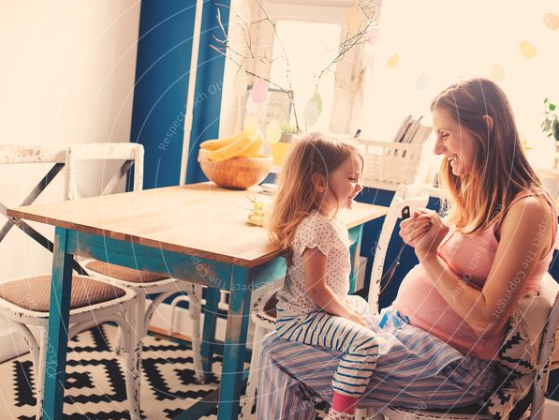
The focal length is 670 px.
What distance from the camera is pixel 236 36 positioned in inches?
95.5

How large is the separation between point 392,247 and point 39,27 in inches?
51.1

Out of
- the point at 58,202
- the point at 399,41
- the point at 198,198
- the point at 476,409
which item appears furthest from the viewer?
the point at 399,41

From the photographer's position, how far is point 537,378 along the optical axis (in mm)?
1206

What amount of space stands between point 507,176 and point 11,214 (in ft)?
3.26

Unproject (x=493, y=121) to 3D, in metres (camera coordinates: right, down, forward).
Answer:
(0.38, -0.16, 1.20)

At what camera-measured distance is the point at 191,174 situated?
250cm

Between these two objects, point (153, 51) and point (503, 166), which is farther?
point (153, 51)

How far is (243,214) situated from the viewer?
1.69 metres

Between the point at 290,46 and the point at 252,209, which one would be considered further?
the point at 290,46

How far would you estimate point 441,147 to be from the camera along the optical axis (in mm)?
1263

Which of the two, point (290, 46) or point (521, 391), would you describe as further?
point (290, 46)

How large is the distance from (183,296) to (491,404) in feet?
4.45

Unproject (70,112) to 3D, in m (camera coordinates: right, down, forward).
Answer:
(-0.70, -0.33, 2.22)

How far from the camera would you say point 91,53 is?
7.43 ft

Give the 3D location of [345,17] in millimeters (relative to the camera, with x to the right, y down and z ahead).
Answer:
(229, -664, 2308)

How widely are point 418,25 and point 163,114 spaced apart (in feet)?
3.15

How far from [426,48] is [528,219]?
1290 millimetres

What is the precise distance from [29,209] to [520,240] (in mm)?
966

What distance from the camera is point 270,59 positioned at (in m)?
2.43

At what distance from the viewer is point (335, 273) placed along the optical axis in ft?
4.48

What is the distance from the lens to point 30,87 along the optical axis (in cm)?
203

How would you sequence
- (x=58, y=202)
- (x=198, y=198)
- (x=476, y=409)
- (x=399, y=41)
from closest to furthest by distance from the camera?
1. (x=476, y=409)
2. (x=58, y=202)
3. (x=198, y=198)
4. (x=399, y=41)
